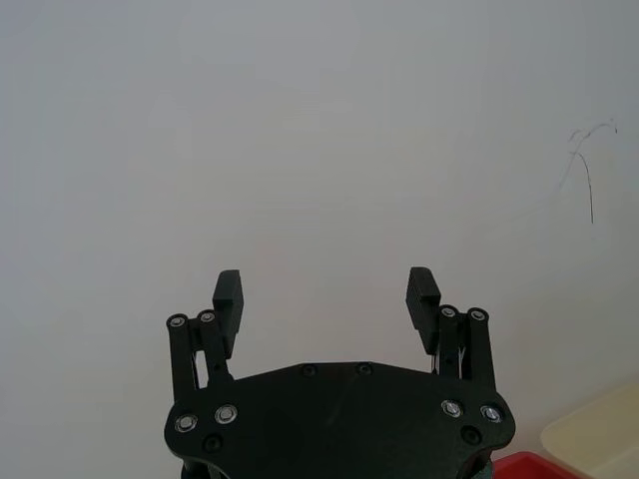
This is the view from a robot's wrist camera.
> How far back from the lens is point (x=170, y=261)?
Roughly 398 millimeters.
> need distance point (x=121, y=318) to point (x=242, y=85)
Roughly 270 millimeters.
> Depth comparison between point (x=353, y=81) and point (x=174, y=302): which is farther?
Point (x=353, y=81).
> Along the viewing direction, how far away is point (x=32, y=260)?
Roughly 361 millimeters.
> What's the camera's distance to point (x=242, y=85)?
Roughly 420 millimeters.
